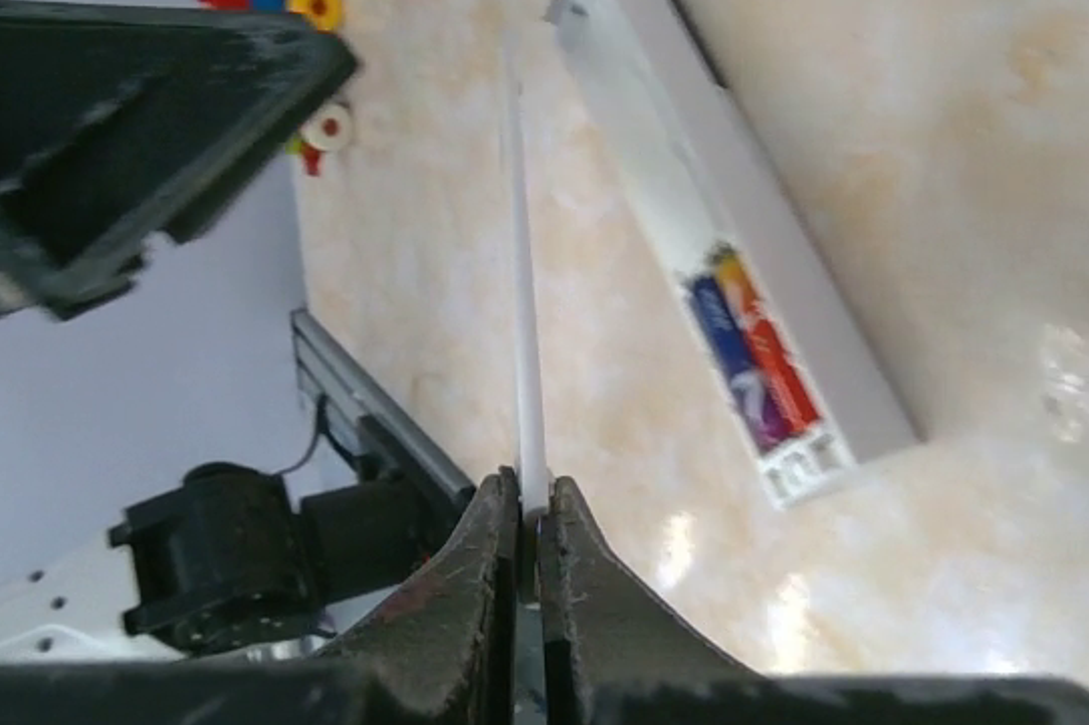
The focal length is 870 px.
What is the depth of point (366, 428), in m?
0.563
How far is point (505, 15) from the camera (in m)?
0.315
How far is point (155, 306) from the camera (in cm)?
69.6
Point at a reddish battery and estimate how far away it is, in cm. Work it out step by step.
Pixel: (792, 398)
Opposite edges: (720, 254), (807, 428)
Size in pixels = √((807 - 720)² + (428 - 254)²) = 195 px
Real size ≈ 4.5 cm
Distance = focal length · real size / size in pixels = 870 · 4.5 / 195 = 20.1 cm
